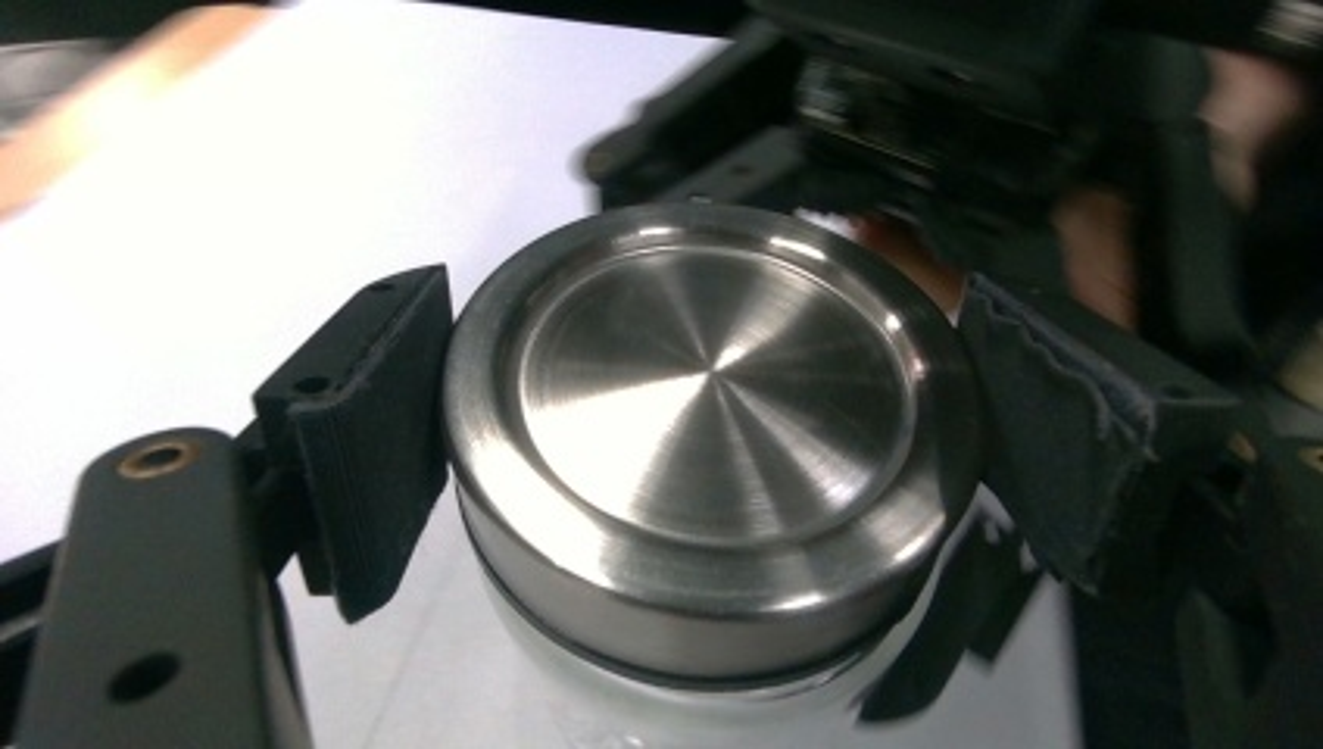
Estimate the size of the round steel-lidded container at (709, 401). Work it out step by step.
Physical size ≈ 6.4 cm
Edges: (453, 459), (979, 429)
Size in pixels = √((979 - 453)² + (459 - 429)²) = 527 px
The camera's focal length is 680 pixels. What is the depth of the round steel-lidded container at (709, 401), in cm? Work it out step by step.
Distance = focal length × physical size / size in pixels = 680 × 6.4 / 527 = 8.3 cm
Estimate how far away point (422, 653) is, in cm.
21.5
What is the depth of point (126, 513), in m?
0.060
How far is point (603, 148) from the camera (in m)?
0.145
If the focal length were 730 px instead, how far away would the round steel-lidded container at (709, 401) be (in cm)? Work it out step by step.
Distance = focal length × physical size / size in pixels = 730 × 6.4 / 527 = 8.9 cm
